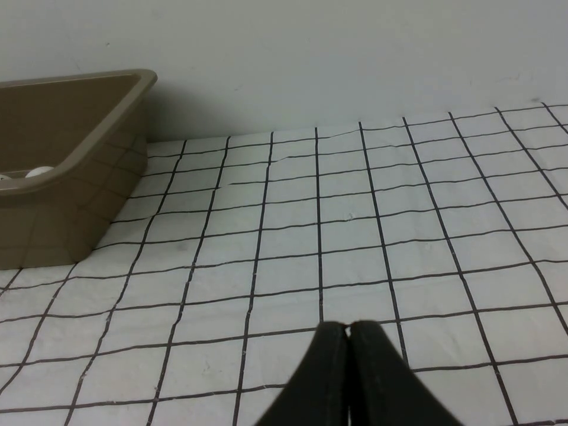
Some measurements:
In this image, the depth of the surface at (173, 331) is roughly 14.2 inches.
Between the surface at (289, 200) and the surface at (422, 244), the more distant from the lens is the surface at (289, 200).
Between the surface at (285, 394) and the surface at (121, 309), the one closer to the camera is the surface at (285, 394).
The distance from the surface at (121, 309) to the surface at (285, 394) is 12.8 inches.
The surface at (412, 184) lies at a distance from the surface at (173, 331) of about 9.3 inches.
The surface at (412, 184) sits 18.2 inches from the camera.
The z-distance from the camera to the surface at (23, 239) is 16.6 inches.
